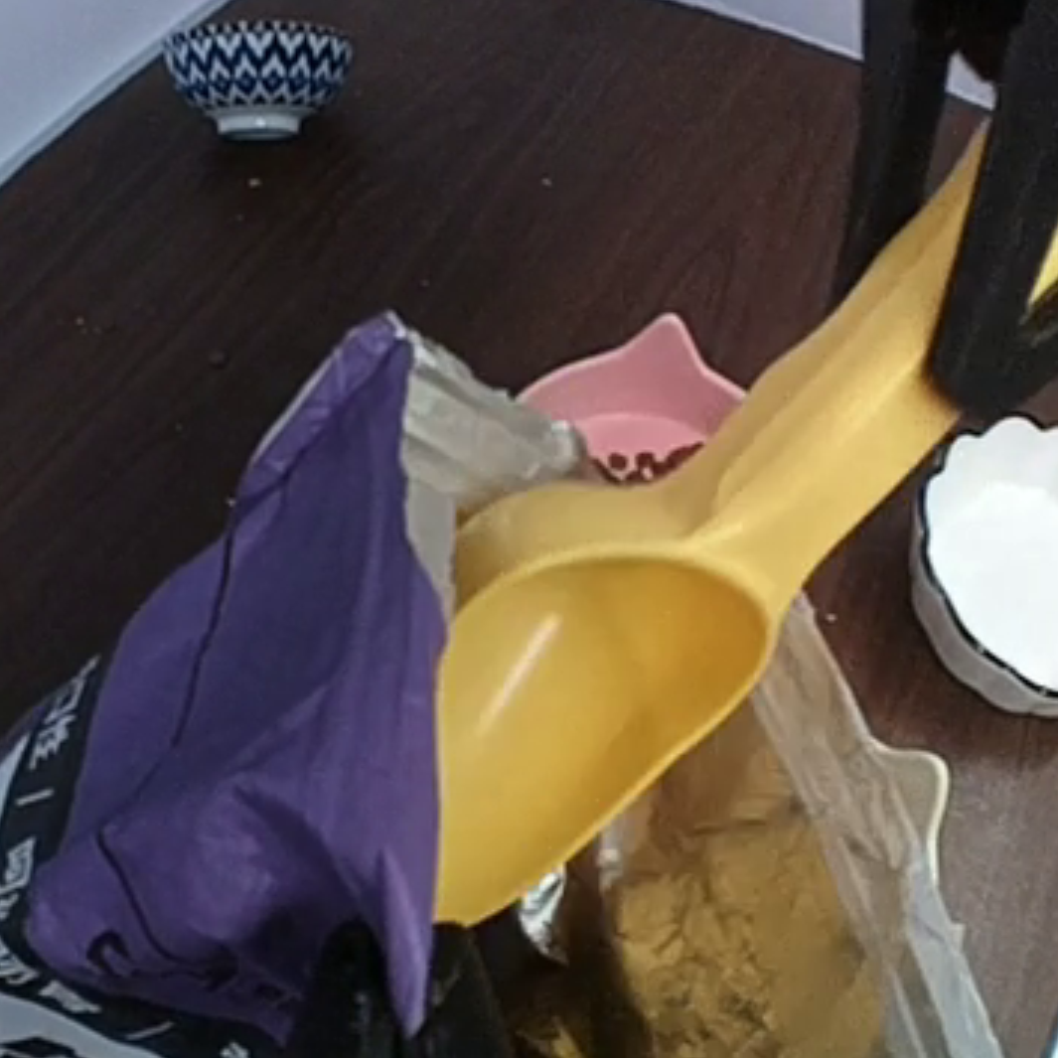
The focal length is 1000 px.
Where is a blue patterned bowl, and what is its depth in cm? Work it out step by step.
Pixel: (260, 73)
Opposite edges: (174, 80), (344, 80)
Apparent size = 344 - 174 = 170 px
Physical size: about 9.9 cm
Distance = focal length * physical size / apparent size = 1000 * 9.9 / 170 = 58.2 cm
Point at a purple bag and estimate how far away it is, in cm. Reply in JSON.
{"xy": [242, 782], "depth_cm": 9.9}
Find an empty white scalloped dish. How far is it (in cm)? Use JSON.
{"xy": [1050, 570], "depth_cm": 38.1}
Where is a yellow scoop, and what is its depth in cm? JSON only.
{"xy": [600, 689], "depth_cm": 16.6}
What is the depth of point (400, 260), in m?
0.533
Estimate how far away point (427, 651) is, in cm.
10.7
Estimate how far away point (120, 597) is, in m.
0.424
